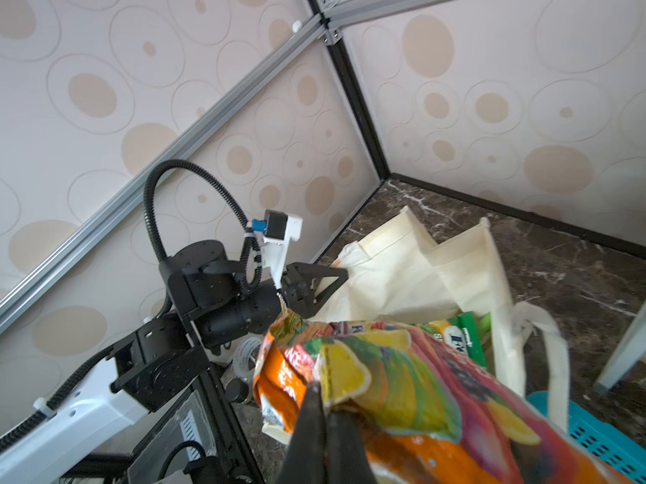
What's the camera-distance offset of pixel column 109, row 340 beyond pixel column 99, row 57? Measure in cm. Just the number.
15.7
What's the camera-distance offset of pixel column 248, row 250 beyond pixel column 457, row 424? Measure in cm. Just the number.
24.7
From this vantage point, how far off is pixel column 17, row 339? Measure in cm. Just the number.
47.6
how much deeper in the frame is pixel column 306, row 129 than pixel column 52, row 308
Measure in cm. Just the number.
17.9
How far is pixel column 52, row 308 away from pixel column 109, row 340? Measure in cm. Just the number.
11.9
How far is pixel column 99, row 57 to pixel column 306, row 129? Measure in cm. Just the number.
39.4
